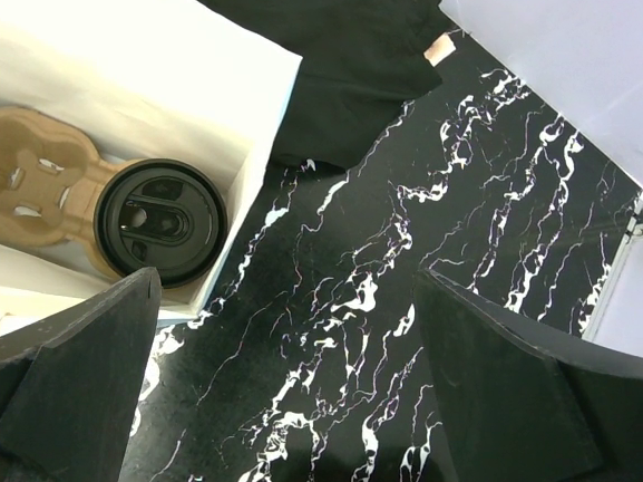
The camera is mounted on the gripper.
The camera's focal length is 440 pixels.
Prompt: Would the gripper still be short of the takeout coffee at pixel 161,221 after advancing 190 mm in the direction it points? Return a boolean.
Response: false

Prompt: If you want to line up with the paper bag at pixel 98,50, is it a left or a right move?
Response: Left, that's it.

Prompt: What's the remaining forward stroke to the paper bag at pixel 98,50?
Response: About 148 mm along the axis.

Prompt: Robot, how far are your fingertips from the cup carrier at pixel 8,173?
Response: roughly 342 mm

